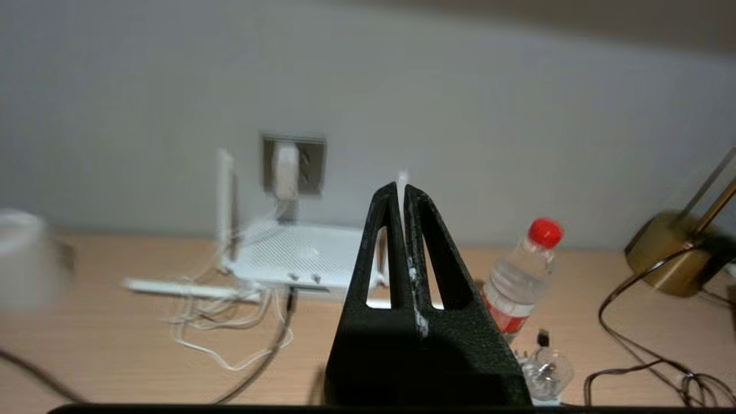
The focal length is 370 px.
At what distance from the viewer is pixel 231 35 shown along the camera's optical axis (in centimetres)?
44.9

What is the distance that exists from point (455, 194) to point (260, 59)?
1.199ft

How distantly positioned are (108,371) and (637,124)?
0.82 m

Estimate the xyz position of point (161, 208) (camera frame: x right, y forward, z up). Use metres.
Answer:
(-0.334, 0.587, 0.004)

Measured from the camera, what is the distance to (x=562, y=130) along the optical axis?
577 millimetres

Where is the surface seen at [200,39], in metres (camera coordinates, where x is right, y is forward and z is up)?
(-0.208, 0.448, 0.210)

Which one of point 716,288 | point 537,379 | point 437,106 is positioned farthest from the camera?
point 716,288

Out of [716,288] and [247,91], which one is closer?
[247,91]

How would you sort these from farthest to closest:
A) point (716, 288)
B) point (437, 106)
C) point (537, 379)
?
point (716, 288) → point (437, 106) → point (537, 379)

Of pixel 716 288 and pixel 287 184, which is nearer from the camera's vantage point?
pixel 287 184

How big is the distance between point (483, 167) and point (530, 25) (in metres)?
0.21

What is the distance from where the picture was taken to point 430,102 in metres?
0.53

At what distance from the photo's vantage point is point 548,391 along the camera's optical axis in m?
0.43

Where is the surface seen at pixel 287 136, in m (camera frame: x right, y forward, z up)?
(-0.120, 0.533, 0.107)

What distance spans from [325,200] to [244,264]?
0.16 metres

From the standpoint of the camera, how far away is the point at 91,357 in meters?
0.44

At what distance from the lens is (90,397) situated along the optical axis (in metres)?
0.41

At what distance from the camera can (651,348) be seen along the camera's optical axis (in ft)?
1.83

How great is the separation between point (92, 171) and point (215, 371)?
13.75 inches

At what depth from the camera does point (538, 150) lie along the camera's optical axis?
23.43 inches

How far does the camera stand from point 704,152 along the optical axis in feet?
2.06

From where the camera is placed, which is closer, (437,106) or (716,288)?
(437,106)

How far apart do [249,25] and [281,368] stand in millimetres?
423
